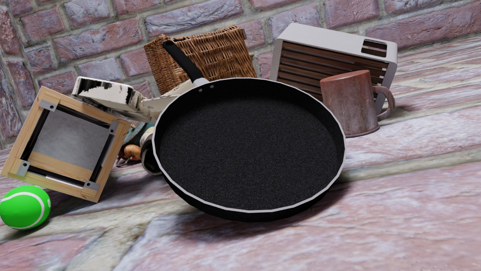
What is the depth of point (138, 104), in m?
0.537
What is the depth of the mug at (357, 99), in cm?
61.8
